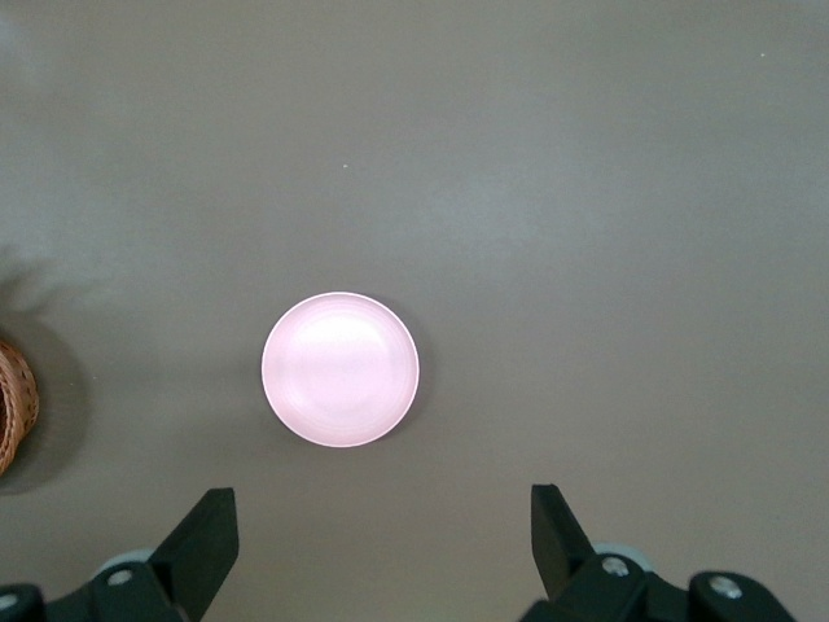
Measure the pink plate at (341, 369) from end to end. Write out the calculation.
Real size: about 19.8 cm
Opposite edges: (262, 369), (419, 369)
Apparent size = 419 - 262 = 157 px
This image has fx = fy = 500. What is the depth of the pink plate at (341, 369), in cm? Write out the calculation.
Depth = focal length * real size / apparent size = 500 * 19.8 / 157 = 63.1 cm
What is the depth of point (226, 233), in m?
0.639
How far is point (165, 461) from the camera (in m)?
0.659
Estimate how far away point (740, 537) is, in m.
0.675
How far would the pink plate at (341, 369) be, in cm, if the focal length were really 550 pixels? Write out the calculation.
Depth = focal length * real size / apparent size = 550 * 19.8 / 157 = 69.4 cm
